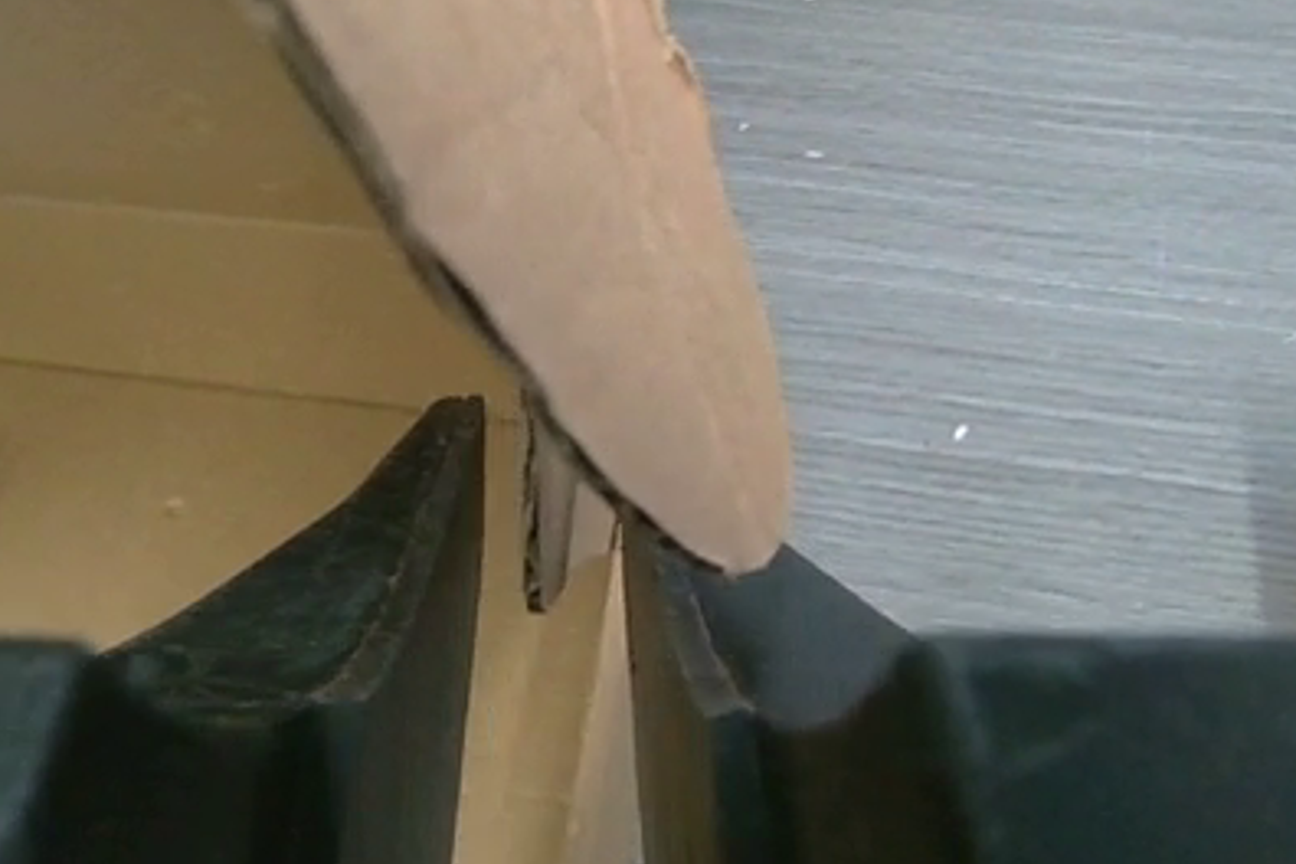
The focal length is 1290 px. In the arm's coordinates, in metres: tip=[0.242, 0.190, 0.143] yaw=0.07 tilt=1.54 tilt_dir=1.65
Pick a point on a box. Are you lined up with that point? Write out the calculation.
Box: at (37, 116)
Spot straight below the gripper: (630, 785)
Offset right in the picture ~ -0.089 m
Offset up in the picture ~ 0.075 m
Picture right, in the arm's axes = (cos(yaw), sin(yaw)) = (cos(0.07), sin(0.07)) = (0.998, 0.070)
Picture up, in the arm's axes = (-sin(yaw), cos(yaw)) = (-0.070, 0.998)
Move = offset right * picture right + offset up * picture up = -0.089 * (0.998, 0.070) + 0.075 * (-0.070, 0.998) = (-0.094, 0.069) m
New position = tip + move = (0.242, 0.190) + (-0.094, 0.069) = (0.148, 0.259) m
Distance to move = sqrt((-0.094)**2 + 0.069**2) = 0.117 m
Lined up (within 0.02 m)? 0.117 >= 0.02, so no
